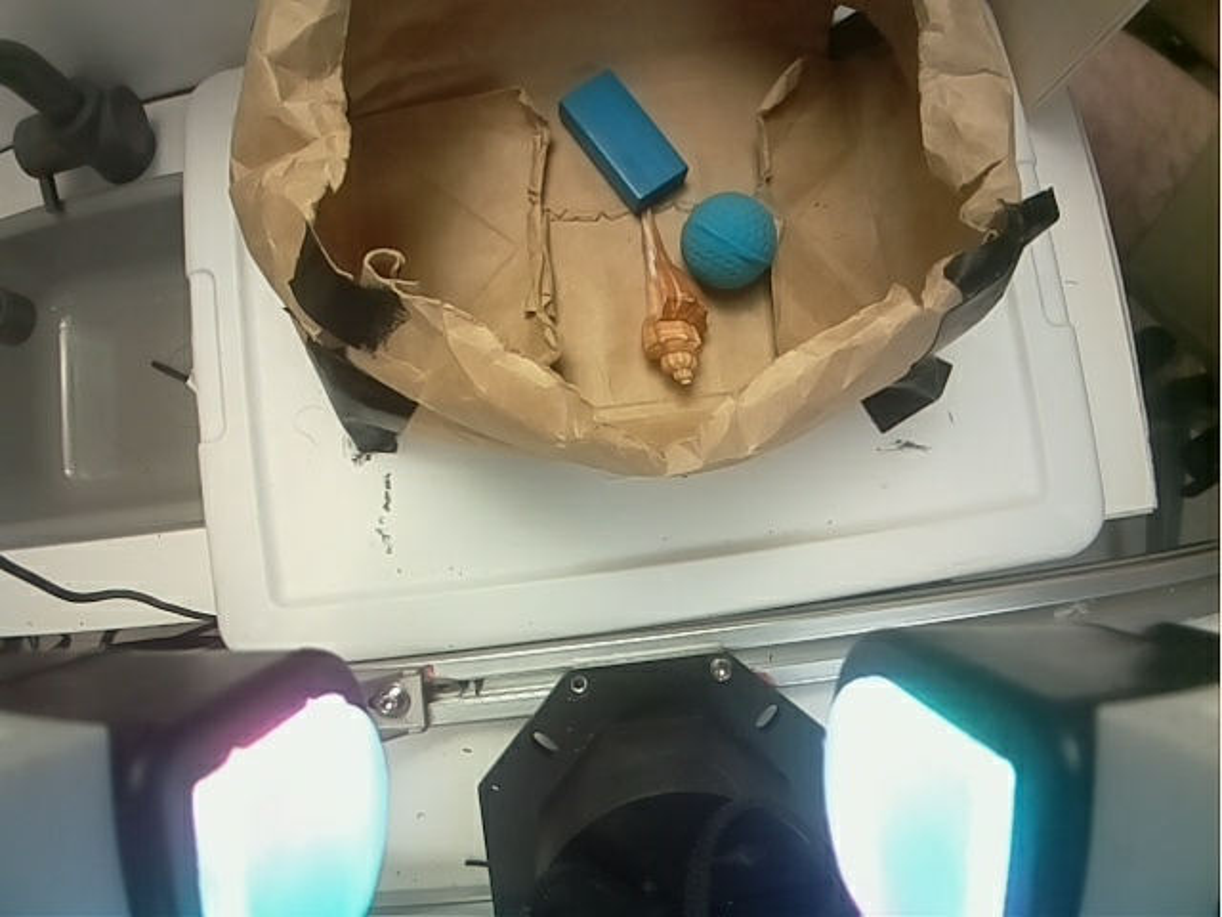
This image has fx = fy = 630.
The 3D distance between the blue rectangular block @ (623,138) and the tan brown-striped spiral shell @ (671,325) comes to 9.3 centimetres.
A grasp on the teal ball @ (730,241) requires a jaw opening of about 4.0 centimetres.
The scene depth at the blue rectangular block @ (623,138) is 28.1 centimetres.
